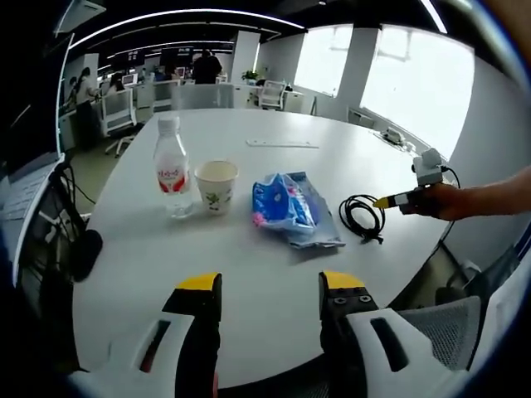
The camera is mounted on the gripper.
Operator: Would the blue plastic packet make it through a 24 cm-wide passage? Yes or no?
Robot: Yes
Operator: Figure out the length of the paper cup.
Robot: 9.5 cm
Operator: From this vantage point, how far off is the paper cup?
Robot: 26.6 cm
